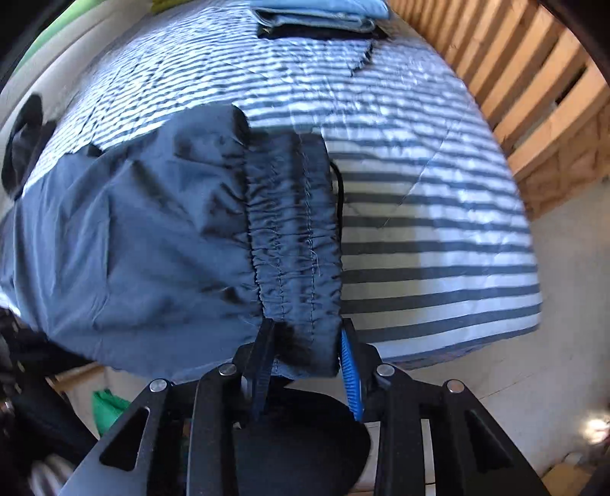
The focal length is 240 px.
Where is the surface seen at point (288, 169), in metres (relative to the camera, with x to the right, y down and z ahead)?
(-0.010, -0.053, 0.122)

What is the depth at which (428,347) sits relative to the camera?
5.98 inches

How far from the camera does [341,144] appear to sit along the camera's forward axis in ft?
0.645

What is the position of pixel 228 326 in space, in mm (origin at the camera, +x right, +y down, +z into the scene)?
(-48, 38, 138)

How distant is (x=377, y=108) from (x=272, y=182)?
0.595 ft

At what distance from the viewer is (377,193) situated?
18.5 centimetres

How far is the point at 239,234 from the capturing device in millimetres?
124

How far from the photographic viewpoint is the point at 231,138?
0.123 meters

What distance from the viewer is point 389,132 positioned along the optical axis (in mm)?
200

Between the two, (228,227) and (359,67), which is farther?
(359,67)

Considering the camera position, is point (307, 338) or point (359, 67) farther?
point (359, 67)

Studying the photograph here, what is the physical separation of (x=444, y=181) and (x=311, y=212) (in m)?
0.153

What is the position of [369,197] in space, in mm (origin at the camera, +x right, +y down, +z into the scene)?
(52, -56, 185)

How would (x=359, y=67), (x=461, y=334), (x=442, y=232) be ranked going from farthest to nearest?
(x=359, y=67) → (x=442, y=232) → (x=461, y=334)

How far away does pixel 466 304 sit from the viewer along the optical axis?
16.0 cm

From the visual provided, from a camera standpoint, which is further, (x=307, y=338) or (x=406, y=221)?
(x=406, y=221)

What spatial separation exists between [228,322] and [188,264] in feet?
0.144

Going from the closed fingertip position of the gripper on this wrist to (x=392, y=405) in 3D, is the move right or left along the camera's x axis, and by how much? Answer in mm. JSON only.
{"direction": "right", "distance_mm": 25}

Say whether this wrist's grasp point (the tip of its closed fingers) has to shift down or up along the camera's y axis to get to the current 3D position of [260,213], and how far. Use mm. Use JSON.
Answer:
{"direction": "up", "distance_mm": 64}

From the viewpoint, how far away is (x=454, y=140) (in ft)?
0.656

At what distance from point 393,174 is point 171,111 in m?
0.277

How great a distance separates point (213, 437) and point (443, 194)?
23.3 centimetres

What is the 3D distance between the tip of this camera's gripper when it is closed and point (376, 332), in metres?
0.059

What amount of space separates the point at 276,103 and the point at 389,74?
6.57 inches

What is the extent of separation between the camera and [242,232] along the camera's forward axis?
0.124m

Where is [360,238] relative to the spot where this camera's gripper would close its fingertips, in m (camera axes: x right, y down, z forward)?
(0.041, -0.057, 0.047)

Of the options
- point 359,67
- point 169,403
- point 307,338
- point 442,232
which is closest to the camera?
point 169,403
